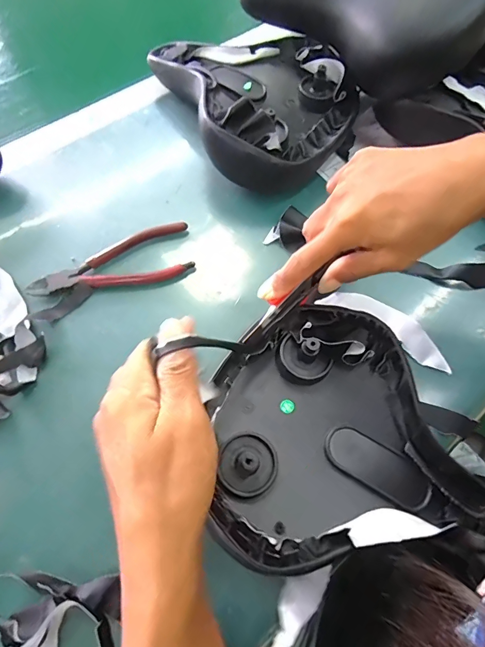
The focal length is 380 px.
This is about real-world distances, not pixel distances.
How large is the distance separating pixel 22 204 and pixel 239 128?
0.245 metres

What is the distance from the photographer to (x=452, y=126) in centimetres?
39.3

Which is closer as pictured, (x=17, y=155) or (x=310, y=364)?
(x=310, y=364)

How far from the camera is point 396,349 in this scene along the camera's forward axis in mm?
274

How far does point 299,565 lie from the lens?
0.712 ft

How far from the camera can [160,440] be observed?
0.564 feet

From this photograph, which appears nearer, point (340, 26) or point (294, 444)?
point (294, 444)

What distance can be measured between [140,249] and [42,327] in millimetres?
118

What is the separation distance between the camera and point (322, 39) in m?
0.413

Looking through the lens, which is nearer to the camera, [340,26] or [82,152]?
[340,26]

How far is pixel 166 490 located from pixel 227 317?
0.212 meters

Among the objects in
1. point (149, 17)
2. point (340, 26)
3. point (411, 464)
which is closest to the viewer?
point (411, 464)

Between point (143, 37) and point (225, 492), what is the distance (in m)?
1.476

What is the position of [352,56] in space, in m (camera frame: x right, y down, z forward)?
(0.113, -0.275, 0.390)

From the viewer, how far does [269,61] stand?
1.393 feet

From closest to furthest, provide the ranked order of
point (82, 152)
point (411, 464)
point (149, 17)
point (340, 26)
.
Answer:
1. point (411, 464)
2. point (340, 26)
3. point (82, 152)
4. point (149, 17)

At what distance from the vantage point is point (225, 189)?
407 millimetres

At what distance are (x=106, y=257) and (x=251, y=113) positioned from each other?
0.199 meters

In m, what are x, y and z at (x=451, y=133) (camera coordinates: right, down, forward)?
(0.222, -0.201, 0.401)

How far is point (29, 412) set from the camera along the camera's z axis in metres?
0.318

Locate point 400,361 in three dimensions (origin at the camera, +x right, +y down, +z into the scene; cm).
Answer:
(11.3, 2.7, 27.2)

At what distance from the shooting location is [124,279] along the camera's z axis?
1.177 feet

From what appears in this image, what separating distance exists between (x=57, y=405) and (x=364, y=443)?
0.826ft
